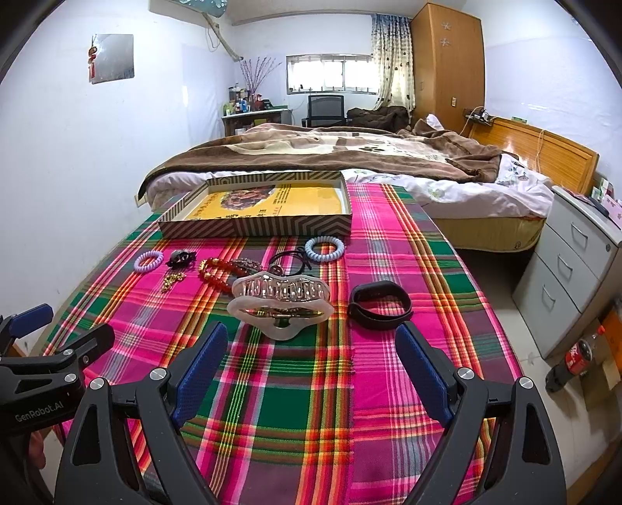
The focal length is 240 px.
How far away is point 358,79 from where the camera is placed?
2.272 meters

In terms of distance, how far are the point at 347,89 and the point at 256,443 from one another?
3211 mm

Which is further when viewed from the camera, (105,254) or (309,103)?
(309,103)

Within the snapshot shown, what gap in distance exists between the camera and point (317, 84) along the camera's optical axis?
238.7 centimetres

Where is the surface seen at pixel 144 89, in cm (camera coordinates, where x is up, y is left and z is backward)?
(126.1, 121.5, -109.1)

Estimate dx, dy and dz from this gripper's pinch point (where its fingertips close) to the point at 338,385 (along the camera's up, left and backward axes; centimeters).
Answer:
(-6.2, -2.2, -4.1)

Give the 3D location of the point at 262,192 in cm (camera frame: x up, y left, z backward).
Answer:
(14.8, 10.0, -50.1)

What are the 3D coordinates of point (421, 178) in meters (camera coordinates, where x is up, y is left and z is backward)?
(0.319, -0.435, -0.811)

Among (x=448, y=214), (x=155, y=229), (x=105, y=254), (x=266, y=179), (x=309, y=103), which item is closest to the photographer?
(x=155, y=229)

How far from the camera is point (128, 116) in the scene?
1056 millimetres

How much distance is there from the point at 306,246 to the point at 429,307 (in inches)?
6.78

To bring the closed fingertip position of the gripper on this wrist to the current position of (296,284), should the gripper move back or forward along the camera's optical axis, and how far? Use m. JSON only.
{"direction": "forward", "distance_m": 0.077}

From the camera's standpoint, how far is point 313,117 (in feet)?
8.178

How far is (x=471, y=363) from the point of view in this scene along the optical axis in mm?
168

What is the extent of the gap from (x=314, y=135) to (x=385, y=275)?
139.5cm

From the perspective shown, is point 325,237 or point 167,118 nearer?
point 325,237

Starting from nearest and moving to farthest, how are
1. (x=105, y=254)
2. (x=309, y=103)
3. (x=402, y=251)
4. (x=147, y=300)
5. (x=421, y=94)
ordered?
(x=147, y=300), (x=402, y=251), (x=105, y=254), (x=421, y=94), (x=309, y=103)

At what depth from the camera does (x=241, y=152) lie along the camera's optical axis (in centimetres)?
101.1

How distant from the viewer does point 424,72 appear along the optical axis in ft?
5.420

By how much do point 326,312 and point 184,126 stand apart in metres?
2.259

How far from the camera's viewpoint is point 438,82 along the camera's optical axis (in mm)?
1465

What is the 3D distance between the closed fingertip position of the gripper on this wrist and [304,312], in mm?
85

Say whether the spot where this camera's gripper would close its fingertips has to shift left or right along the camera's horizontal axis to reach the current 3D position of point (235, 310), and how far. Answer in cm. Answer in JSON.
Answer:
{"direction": "left", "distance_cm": 6.2}

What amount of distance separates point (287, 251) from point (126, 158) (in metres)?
1.618

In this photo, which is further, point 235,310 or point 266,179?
point 266,179

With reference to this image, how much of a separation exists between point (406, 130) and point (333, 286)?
2.265 metres

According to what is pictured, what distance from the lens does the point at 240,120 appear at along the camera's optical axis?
7.999ft
